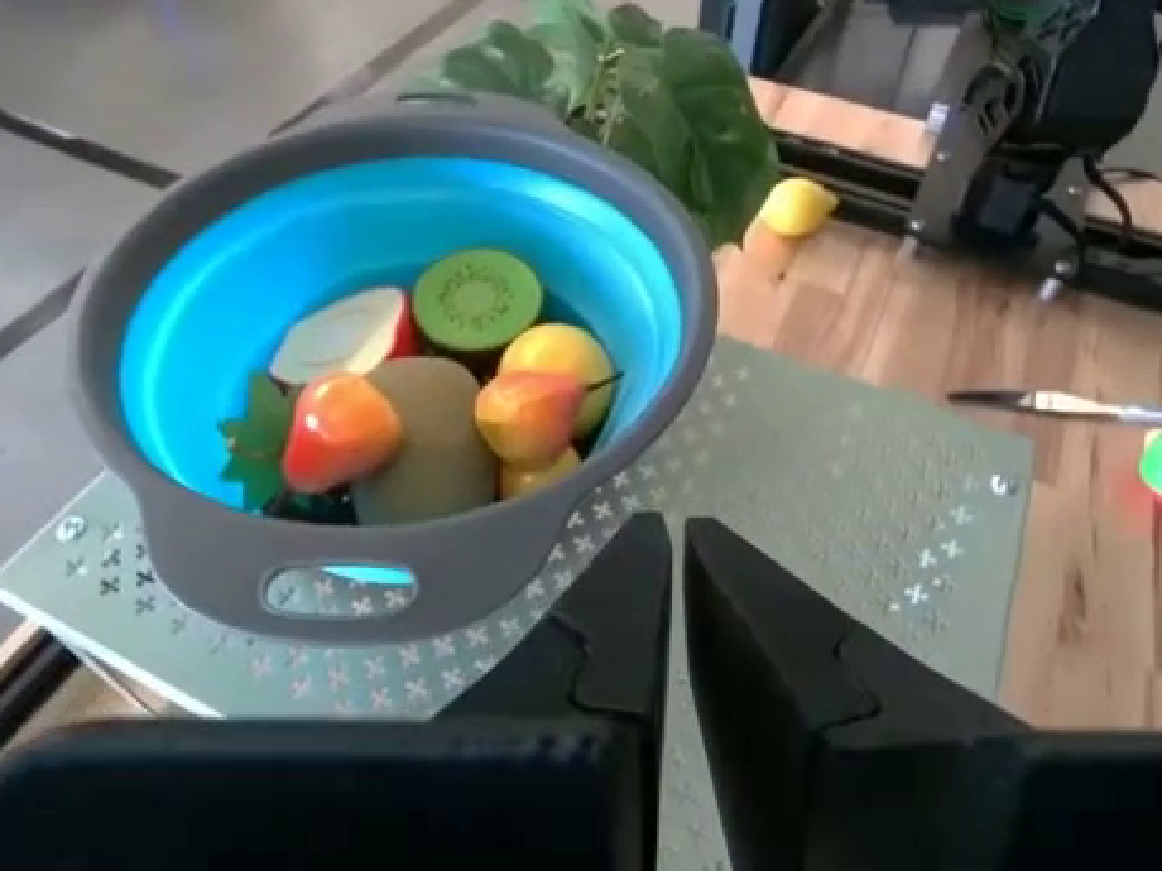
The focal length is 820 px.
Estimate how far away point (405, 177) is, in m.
0.33
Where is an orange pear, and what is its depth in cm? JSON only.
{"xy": [347, 430], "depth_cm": 22.9}
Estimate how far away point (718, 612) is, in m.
0.08
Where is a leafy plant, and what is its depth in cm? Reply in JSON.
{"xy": [637, 79], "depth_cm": 37.5}
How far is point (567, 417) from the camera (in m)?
0.26
